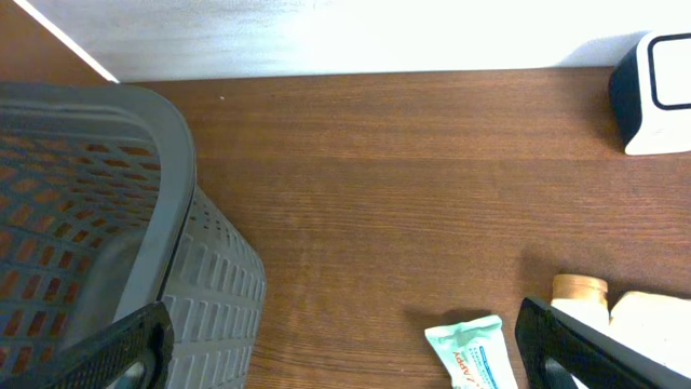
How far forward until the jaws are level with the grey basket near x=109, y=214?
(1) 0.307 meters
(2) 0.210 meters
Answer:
1
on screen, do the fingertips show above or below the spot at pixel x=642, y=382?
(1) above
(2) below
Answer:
1
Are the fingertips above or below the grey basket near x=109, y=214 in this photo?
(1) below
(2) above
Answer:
1
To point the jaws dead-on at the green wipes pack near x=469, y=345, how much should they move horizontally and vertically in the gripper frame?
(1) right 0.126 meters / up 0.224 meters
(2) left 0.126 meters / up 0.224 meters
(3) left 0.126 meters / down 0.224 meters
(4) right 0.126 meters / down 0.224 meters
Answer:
4
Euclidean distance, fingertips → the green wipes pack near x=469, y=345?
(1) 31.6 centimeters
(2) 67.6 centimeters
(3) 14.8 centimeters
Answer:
1
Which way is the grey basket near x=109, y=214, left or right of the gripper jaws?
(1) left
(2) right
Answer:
1
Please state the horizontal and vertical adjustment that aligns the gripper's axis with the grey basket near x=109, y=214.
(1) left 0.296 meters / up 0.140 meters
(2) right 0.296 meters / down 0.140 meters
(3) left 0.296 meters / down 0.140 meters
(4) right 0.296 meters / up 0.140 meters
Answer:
3
